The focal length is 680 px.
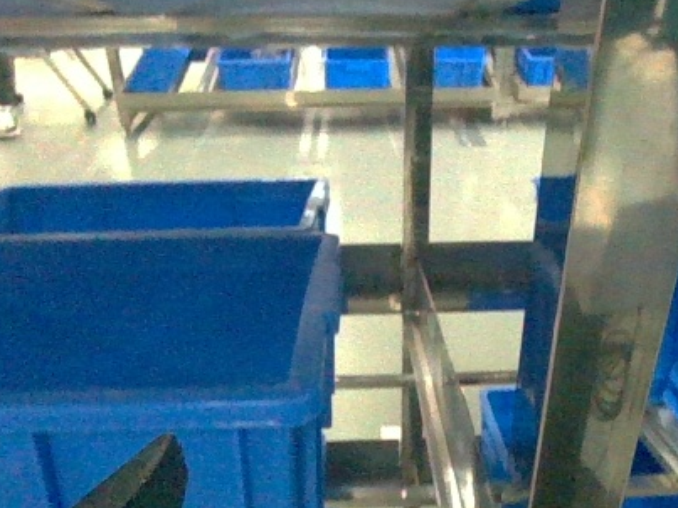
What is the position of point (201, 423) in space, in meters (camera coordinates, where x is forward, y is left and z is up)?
(0.323, 0.064, -0.080)

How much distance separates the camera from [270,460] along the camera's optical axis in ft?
1.12

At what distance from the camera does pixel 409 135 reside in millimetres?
1009

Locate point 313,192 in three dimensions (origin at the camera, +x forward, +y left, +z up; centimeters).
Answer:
(93.6, 3.2, 8.2)

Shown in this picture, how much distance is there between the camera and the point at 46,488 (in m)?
0.34

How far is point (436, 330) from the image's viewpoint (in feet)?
2.58

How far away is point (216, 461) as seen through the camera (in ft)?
1.11

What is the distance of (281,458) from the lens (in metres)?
0.34

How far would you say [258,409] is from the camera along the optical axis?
1.062 ft

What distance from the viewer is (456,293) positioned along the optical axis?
106.3 cm

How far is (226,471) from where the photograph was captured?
341 millimetres
